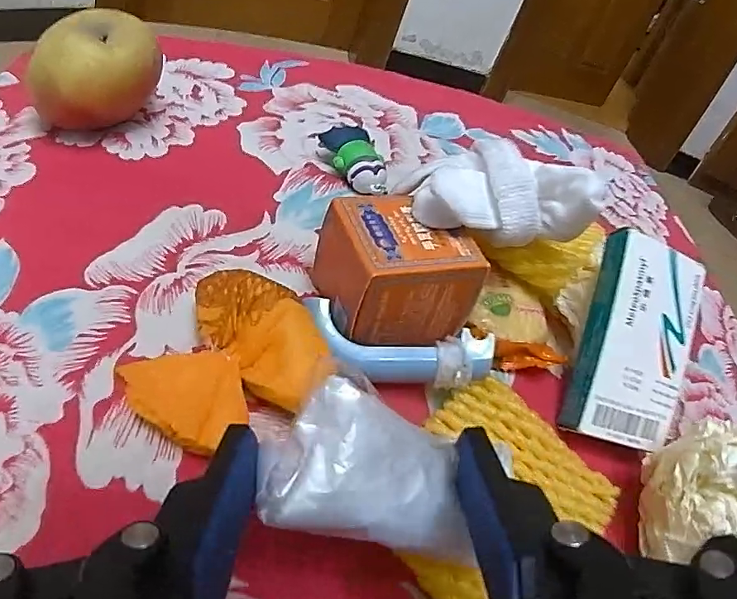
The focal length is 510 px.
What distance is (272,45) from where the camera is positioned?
155.9 centimetres

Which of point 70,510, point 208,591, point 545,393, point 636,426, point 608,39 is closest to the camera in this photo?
point 208,591

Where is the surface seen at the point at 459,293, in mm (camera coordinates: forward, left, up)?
(184, -33, 2)

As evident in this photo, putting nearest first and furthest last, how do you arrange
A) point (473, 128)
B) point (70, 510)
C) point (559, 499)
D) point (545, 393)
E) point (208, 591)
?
1. point (208, 591)
2. point (70, 510)
3. point (559, 499)
4. point (545, 393)
5. point (473, 128)

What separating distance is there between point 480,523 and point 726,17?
2.279 meters

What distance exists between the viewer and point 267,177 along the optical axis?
25.4 centimetres

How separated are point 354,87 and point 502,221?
215 millimetres

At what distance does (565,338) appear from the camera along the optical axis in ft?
0.775

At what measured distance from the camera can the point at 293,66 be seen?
1.145ft

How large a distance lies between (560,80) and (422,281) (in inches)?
86.26

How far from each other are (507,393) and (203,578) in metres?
0.144

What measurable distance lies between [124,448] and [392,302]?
10.3 cm

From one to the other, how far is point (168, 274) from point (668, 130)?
2252 millimetres

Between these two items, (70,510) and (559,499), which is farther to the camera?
(559,499)

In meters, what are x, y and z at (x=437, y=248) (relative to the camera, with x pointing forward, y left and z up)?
(0.178, -0.024, 0.018)

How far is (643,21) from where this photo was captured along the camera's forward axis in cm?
181.8

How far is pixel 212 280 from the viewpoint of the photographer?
17.7cm

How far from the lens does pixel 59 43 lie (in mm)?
196

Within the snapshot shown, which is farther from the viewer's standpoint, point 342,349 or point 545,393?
point 545,393

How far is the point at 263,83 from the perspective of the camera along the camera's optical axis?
31.9cm

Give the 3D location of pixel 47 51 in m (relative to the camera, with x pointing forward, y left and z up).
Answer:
(0.196, 0.160, 0.125)

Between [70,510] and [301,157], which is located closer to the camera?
[70,510]

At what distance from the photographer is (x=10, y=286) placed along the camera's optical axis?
16.9 cm
